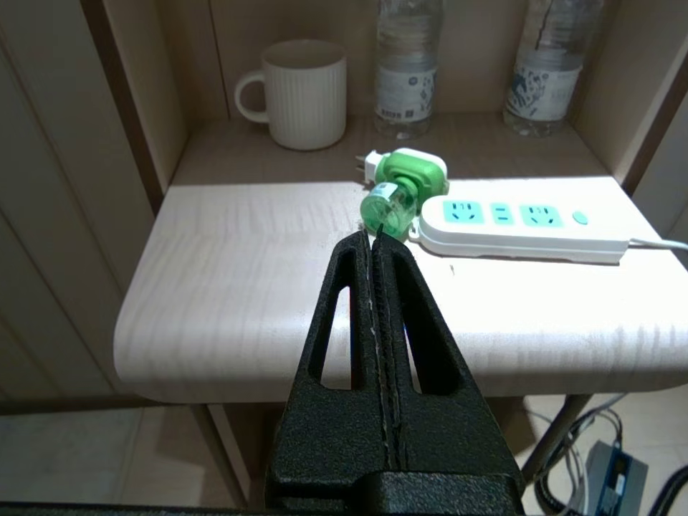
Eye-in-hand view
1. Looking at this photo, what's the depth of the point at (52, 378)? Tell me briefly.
1031 mm or so.
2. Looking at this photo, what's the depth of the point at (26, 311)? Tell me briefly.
870 mm or so.
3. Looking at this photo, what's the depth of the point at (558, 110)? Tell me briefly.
517 mm or so.
